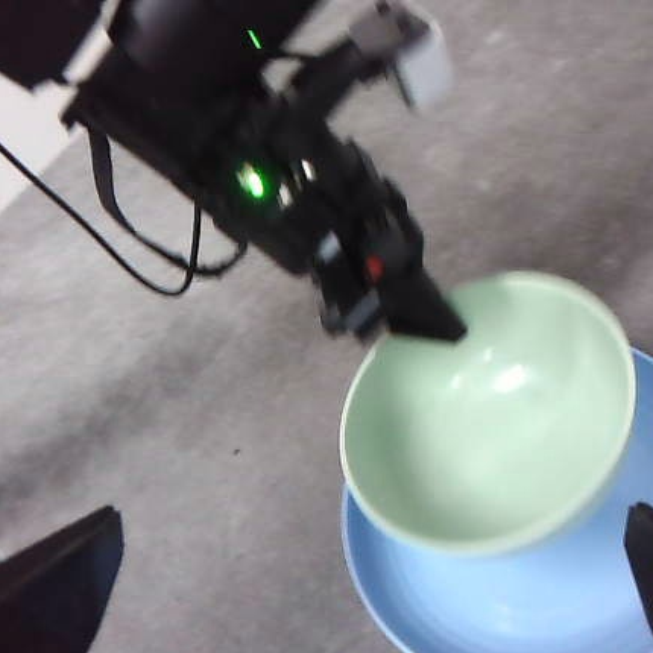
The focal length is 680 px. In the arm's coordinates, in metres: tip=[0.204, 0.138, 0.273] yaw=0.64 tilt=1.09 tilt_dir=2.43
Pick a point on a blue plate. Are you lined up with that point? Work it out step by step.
Blue plate: at (541, 621)
Where the gripper would land if lowered straight down: below the image
Gap right in the image ≈ -0.010 m
Gap up in the image ≈ 0.057 m
Image right, in the arm's axes = (cos(yaw), sin(yaw)) = (cos(0.64), sin(0.64)) = (0.802, 0.597)
Image up, in the arm's axes = (-sin(yaw), cos(yaw)) = (-0.597, 0.802)
Move = gap right × image right + gap up × image up = -0.010 × (0.802, 0.597) + 0.057 × (-0.597, 0.802) = (-0.042, 0.040) m
Target = tip + move = (0.204, 0.138) + (-0.042, 0.040) = (0.162, 0.178) m
Distance to move = √((-0.042)² + 0.040²) = 0.058 m
Lined up (within 0.02 m)? 0.058 ≥ 0.02, so no
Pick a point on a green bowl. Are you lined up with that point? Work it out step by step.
Green bowl: at (480, 441)
Where the gripper would land if lowered straight down: below the image
Gap right in the image ≈ -0.017 m
Gap up in the image ≈ 0.129 m
Image right, in the arm's axes = (cos(yaw), sin(yaw)) = (cos(0.64), sin(0.64)) = (0.802, 0.597)
Image up, in the arm's axes = (-sin(yaw), cos(yaw)) = (-0.597, 0.802)
Move = gap right × image right + gap up × image up = -0.017 × (0.802, 0.597) + 0.129 × (-0.597, 0.802) = (-0.091, 0.093) m
Target = tip + move = (0.204, 0.138) + (-0.091, 0.093) = (0.113, 0.231) m
Distance to move = √((-0.091)² + 0.093²) = 0.130 m
Lined up (within 0.02 m)? 0.130 ≥ 0.02, so no
